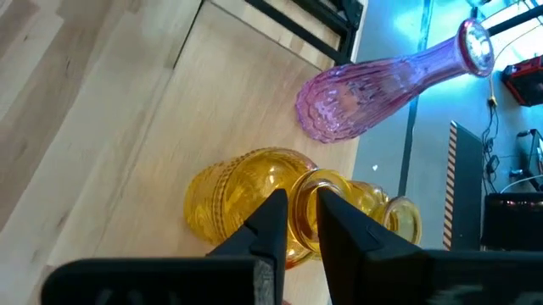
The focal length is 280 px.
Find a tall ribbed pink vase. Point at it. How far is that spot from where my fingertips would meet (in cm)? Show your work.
Where the fingertips would meet: at (303, 200), depth ≈ 10.9 cm
Tall ribbed pink vase: at (353, 96), depth ≈ 22.0 cm
Forward = object depth - fingertip depth = 22.0 - 10.9 = 11.1 cm
Right of the fingertips ≈ 5.0 cm
Down from the fingertips ≈ -6.4 cm
Straight-line distance = √(forward² + right² + down²) = √(11.1² + 5.0² + (-6.4)²) = 13.8 cm
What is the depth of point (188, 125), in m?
0.213
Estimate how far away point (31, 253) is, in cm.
26.6
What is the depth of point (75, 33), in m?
0.308
